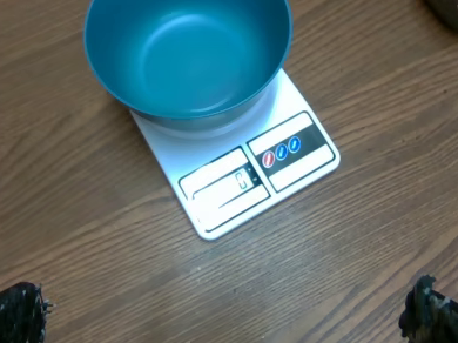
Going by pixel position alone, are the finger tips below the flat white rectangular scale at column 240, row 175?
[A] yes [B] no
A
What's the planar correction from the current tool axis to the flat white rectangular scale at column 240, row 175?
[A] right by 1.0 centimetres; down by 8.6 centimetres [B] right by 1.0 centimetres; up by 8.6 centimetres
A
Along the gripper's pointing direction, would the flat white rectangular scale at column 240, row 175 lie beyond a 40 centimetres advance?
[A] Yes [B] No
B
